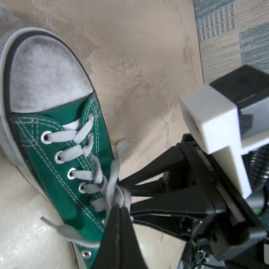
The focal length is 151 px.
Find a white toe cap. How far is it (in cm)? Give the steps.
Pixel: (48, 76)
Opposite edges: (10, 82), (76, 61)
Size in pixels = √((76 − 10)² + (82 − 61)²) = 69 px
True size ≈ 5.1 cm
Depth = focal length × true size ÷ size in pixels = 151 × 5.1 ÷ 69 = 11.2 cm
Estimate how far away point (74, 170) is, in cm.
12.3
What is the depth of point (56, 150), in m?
0.113
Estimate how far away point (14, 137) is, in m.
0.102
